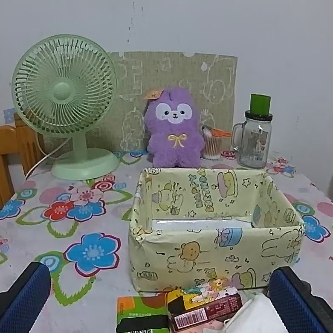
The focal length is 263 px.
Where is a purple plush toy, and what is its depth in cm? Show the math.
Position in the image: (175, 129)
Edge pixels: (148, 131), (200, 126)
Size in the image = sqrt((200 - 148)^2 + (131 - 126)^2) = 52 px
Real size: about 13.0 cm
Distance = focal length * real size / size in the image = 263 * 13.0 / 52 = 65.8 cm
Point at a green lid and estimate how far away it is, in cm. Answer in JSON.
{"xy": [260, 104], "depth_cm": 58.0}
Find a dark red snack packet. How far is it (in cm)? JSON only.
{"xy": [205, 310], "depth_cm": 23.4}
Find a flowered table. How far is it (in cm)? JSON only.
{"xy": [87, 219], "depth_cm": 44.6}
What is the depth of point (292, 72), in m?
0.67
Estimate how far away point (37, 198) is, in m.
0.51
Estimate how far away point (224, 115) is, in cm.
72.6
